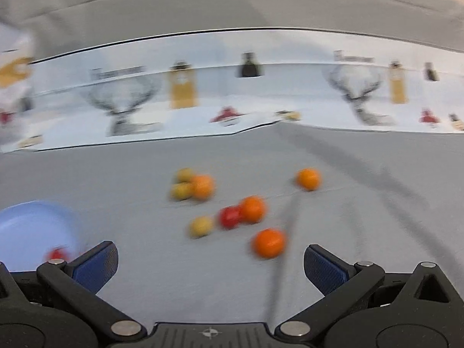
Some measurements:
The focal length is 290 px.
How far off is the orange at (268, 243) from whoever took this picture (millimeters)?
338
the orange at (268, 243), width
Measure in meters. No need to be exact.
0.04
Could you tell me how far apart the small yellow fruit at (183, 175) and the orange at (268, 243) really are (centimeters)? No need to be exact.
19
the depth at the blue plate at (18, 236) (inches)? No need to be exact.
14
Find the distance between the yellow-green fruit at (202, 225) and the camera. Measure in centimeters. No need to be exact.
37
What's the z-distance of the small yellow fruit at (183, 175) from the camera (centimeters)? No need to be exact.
46
